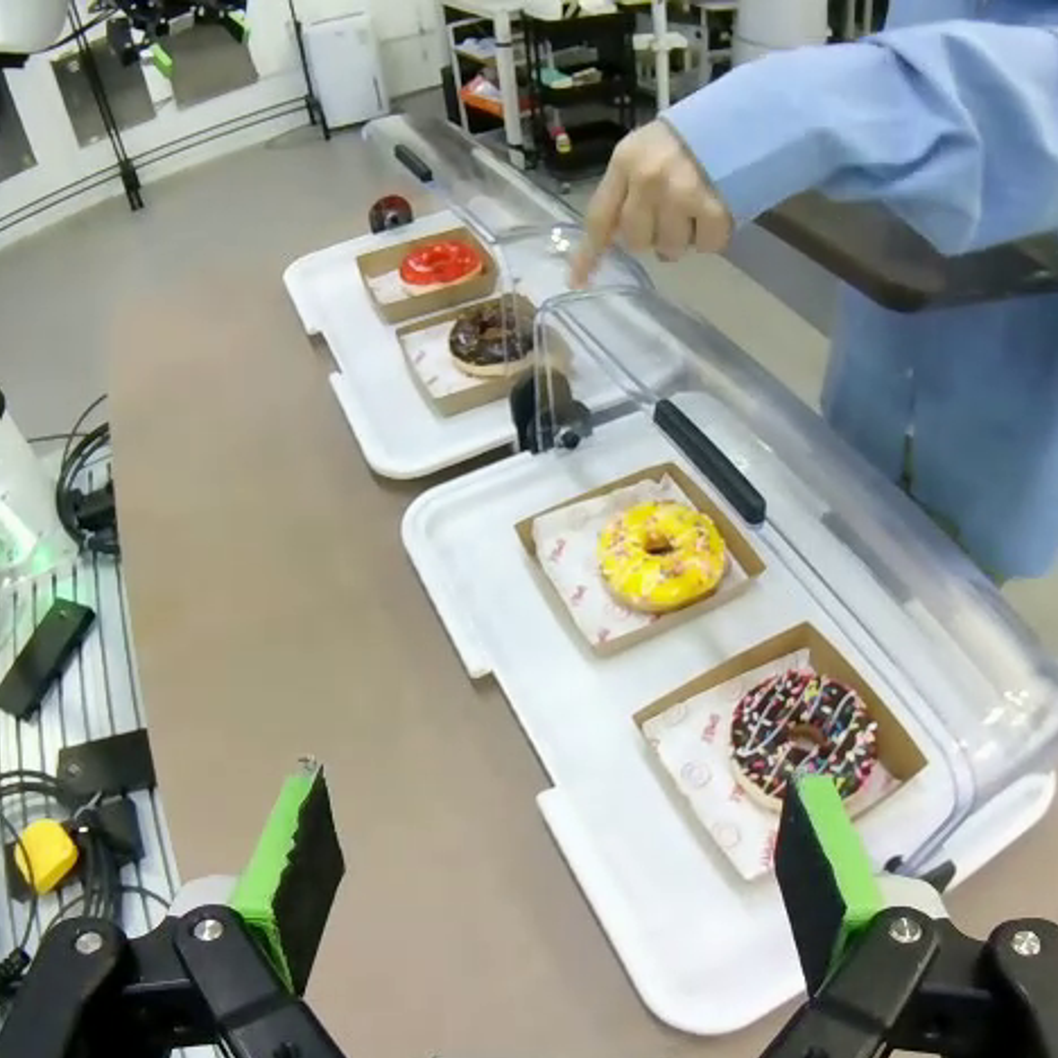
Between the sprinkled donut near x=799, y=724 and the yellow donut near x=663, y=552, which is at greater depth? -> The yellow donut.
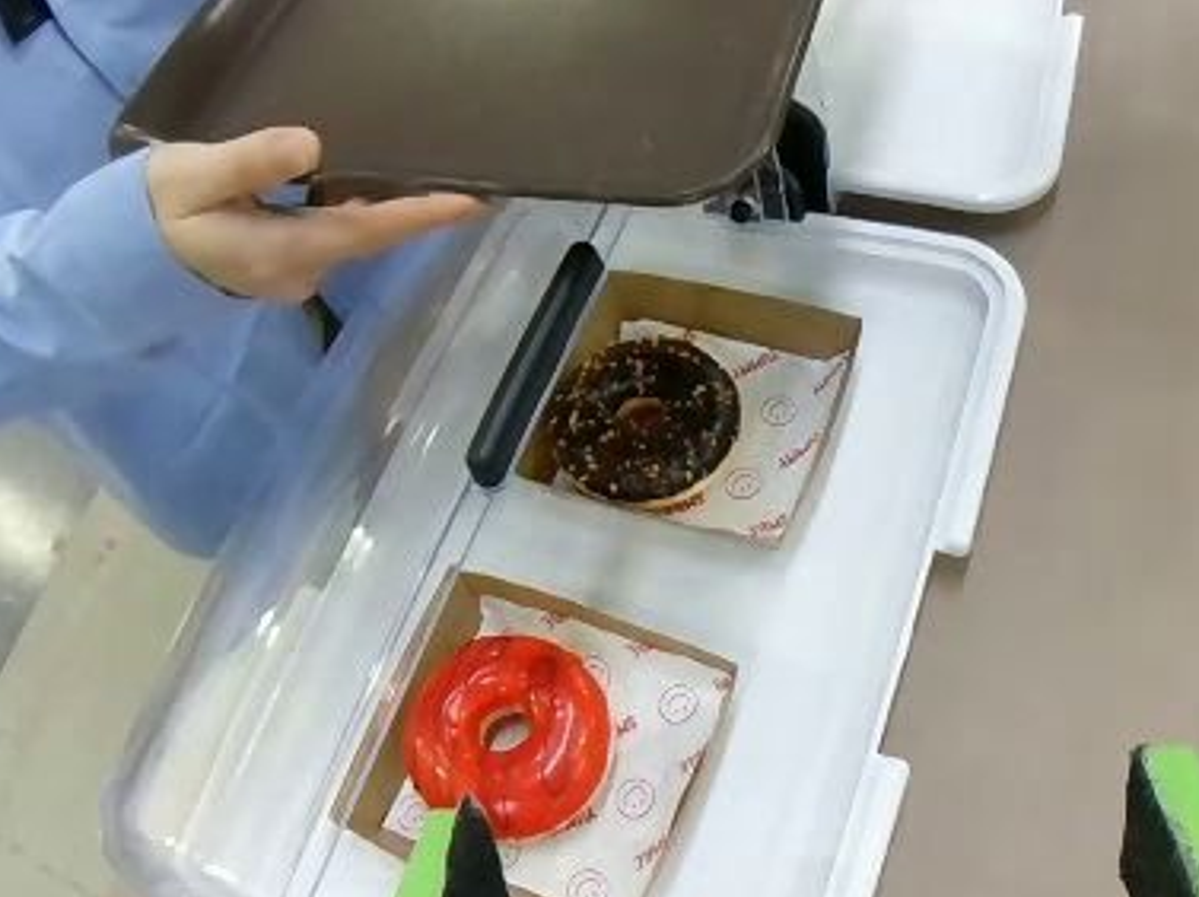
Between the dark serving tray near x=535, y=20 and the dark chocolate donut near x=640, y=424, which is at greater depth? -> The dark chocolate donut.
